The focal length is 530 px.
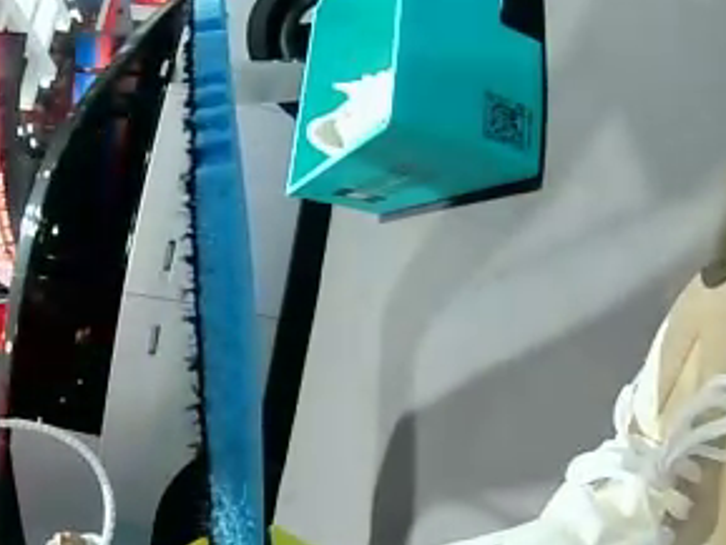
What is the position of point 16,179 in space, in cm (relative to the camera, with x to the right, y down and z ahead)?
(-340.0, -105.1, 449.6)

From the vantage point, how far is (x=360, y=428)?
68.3cm

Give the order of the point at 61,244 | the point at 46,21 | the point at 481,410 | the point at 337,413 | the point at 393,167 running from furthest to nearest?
the point at 46,21 → the point at 61,244 → the point at 337,413 → the point at 393,167 → the point at 481,410

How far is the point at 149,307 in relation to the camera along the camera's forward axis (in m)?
2.39

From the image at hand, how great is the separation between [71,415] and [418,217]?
7.846 feet

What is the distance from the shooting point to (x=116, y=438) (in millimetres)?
2340

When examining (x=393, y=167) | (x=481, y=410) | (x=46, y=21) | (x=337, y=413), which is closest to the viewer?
(x=481, y=410)

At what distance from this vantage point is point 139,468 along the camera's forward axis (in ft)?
7.73

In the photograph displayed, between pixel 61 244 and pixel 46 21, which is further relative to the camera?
pixel 46 21

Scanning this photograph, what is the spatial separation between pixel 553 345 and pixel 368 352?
1.242 feet

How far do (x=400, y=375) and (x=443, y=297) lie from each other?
0.12 meters

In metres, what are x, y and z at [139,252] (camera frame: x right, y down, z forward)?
(-1.058, -0.113, 2.393)

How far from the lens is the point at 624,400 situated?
0.22m

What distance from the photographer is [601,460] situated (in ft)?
0.63

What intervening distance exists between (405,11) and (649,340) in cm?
28.6

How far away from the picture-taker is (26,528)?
7.247 ft

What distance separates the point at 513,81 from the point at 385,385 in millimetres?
386

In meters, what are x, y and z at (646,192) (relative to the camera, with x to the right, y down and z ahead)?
(0.186, -0.056, 0.308)

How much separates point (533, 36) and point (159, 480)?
2.58 meters

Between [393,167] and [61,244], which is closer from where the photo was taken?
[393,167]

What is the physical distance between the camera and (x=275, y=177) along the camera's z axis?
8.498ft

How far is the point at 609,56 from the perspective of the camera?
0.35 meters
